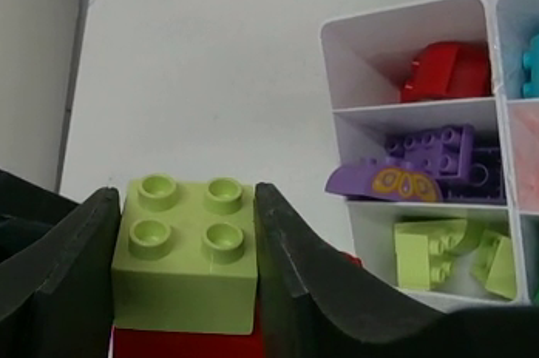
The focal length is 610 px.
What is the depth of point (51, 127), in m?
0.844
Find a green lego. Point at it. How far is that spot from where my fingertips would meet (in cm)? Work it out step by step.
Where the fingertips would meet: at (188, 199), depth ≈ 14.9 cm
Green lego: at (184, 266), depth ≈ 12.7 cm
Forward = object depth - fingertip depth = 12.7 - 14.9 = -2.2 cm
Right of the fingertips ≈ 0.0 cm
Down from the fingertips ≈ 1.1 cm
Straight-line distance = sqrt(forward^2 + right^2 + down^2) = sqrt((-2.2)^2 + 0.0^2 + 1.1^2) = 2.5 cm
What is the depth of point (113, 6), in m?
0.741
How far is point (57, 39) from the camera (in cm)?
86.6
